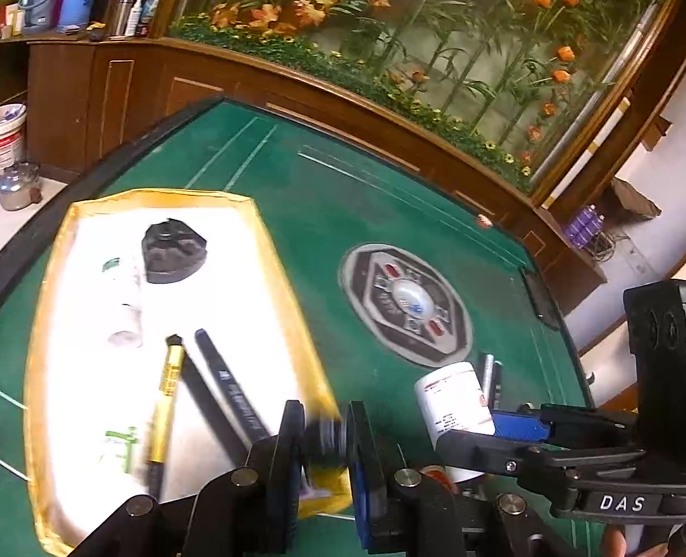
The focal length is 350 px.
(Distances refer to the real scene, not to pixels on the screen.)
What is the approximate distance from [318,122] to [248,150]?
86.8 cm

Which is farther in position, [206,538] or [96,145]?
[96,145]

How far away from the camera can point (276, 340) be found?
0.269m

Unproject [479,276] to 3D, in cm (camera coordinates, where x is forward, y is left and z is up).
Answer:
(56.3, -23.6, 0.8)

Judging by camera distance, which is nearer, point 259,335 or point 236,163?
point 259,335

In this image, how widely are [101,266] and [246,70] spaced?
1.201 m

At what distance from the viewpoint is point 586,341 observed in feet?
4.865

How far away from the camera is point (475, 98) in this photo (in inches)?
49.14

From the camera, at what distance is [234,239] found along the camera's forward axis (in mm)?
335

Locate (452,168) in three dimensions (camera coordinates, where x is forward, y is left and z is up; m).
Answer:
(1.364, -0.464, 0.474)

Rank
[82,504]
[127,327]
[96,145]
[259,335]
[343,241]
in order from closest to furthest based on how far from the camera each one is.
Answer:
[82,504] < [127,327] < [259,335] < [343,241] < [96,145]

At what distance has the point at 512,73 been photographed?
1.144 metres

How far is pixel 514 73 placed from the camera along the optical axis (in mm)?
1139

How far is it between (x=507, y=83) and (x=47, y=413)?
1.655m

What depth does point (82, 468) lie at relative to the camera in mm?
139

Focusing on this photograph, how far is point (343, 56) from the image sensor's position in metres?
1.171

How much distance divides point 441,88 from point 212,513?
151.9cm

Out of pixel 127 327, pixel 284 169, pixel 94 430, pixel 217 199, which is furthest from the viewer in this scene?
pixel 284 169

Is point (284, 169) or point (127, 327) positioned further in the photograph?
point (284, 169)

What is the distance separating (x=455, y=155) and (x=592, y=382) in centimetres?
118.3

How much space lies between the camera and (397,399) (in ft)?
0.999

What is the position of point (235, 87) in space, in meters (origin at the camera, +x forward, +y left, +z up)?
(1.161, 0.404, 0.770)

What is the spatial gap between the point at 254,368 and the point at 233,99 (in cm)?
61.5
